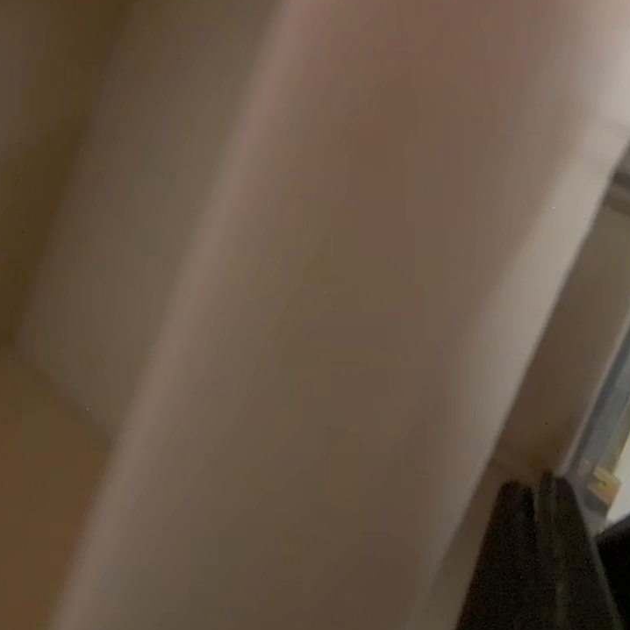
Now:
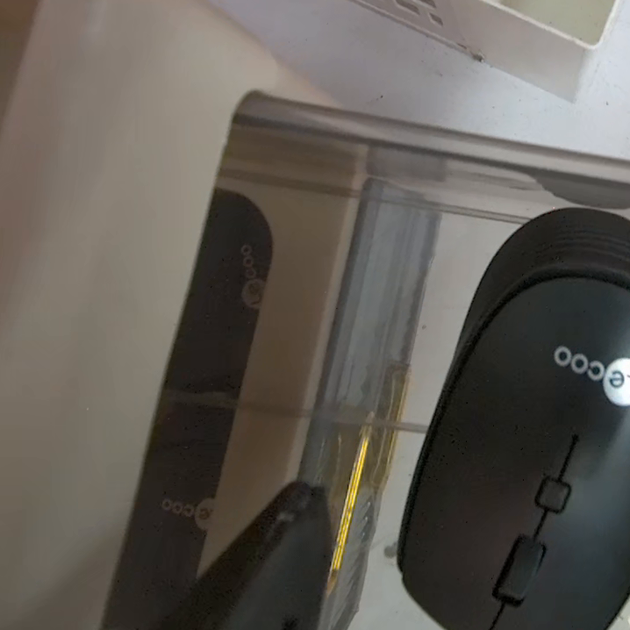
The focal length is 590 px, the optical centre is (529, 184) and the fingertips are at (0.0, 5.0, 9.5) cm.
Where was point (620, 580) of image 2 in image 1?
out of view
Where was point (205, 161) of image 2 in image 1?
[550, 253]
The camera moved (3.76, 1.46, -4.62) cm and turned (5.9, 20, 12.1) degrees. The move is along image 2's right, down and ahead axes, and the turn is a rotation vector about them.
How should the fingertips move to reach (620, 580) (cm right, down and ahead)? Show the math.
Same point in image 1: out of view, so can't triangulate
Depth: about 11.2 cm
Right of the camera: about 1.7 cm
Down from the camera: about 7.1 cm
Offset = (right, down, depth) - fingertips = (1.7, 7.1, 11.2) - (0.0, 5.0, 9.5) = (1.7, 2.1, 1.7) cm
Between the fingers? no
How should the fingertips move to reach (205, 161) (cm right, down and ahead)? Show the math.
Same point in image 1: (550, 253)
Lens distortion: small
Corrected for the turn = (550, 253) rotated by (-5.9, -20, -12.1) degrees = (360, 337)
Shift in y = 337 - 161 = 176 px
Pixels from centre = 337 - 184 = 153 px
Depth = (focal length * move down - pixels from centre * move ahead) / shift = (590 * 1.46 - 153 * (-4.62)) / 176 = (861.4 - (-706.86)) / 176 = 1568.26 / 176 = 8.9 cm
Right of the camera = (x - centre x) * depth / focal length = (205 - 529) * 8.9 / 590 = -4.9 cm
Down from the camera = (y - centre y) * depth / focal length = (161 - 184) * 8.9 / 590 = -0.3 cm
Offset = (right, down, depth) - fingertips = (-4.9, -0.3, 8.9) - (0.0, 5.0, 9.5) = (-4.9, -5.3, -0.6) cm
Between the fingers? no
